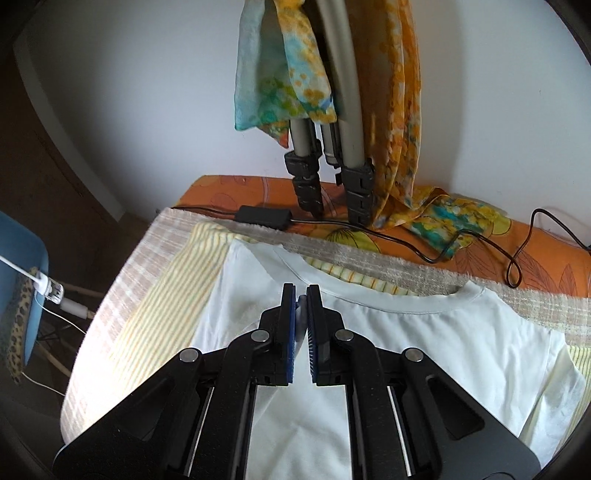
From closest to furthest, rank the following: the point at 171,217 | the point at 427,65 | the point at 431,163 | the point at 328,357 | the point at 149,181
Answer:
the point at 328,357
the point at 427,65
the point at 431,163
the point at 171,217
the point at 149,181

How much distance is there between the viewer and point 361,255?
191mm

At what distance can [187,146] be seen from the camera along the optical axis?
345mm

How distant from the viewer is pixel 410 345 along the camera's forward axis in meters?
0.13

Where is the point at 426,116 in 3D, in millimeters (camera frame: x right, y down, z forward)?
(115, -108, 157)

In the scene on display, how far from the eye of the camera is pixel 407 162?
16.5 cm

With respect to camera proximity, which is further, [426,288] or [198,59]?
[198,59]

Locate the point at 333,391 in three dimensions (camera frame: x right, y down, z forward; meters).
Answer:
(0.024, 0.102, 0.125)

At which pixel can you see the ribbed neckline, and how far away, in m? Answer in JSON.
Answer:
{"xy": [406, 307], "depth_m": 0.146}

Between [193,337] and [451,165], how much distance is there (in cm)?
29.6

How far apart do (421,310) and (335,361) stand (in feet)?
0.34

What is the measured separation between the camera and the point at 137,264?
0.28 meters

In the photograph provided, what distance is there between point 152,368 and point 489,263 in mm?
337

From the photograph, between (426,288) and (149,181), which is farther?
(149,181)

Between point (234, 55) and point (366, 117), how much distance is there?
16.3cm

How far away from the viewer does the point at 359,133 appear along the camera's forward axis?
14.3 centimetres

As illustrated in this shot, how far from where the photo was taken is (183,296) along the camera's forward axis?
0.22 meters

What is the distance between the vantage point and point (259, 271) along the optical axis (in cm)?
19.1
